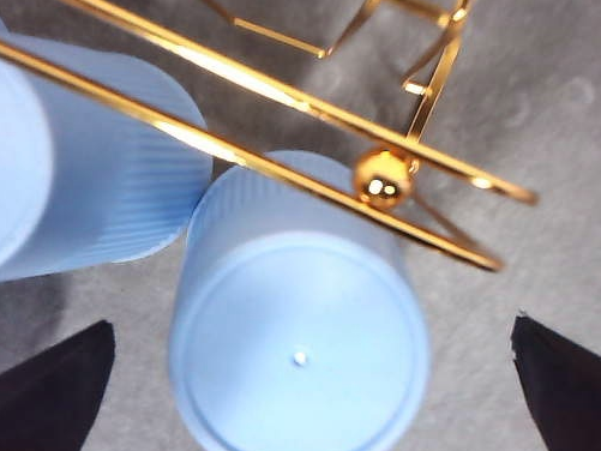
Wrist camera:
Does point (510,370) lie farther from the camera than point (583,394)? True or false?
true

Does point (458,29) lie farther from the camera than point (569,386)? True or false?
true

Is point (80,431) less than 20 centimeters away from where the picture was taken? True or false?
true

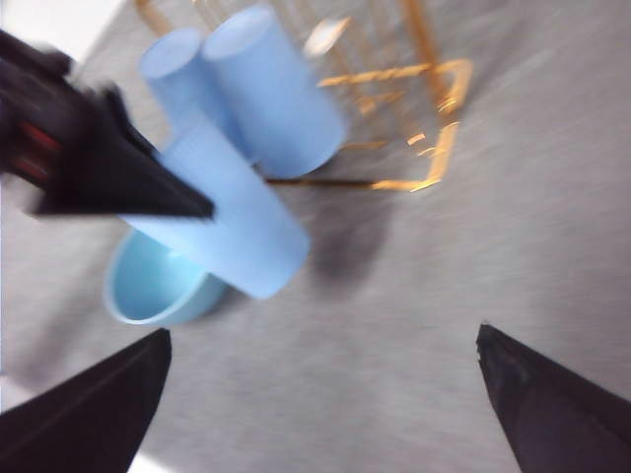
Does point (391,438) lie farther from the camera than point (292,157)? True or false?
false

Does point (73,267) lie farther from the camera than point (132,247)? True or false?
true

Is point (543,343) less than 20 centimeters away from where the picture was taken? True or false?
false

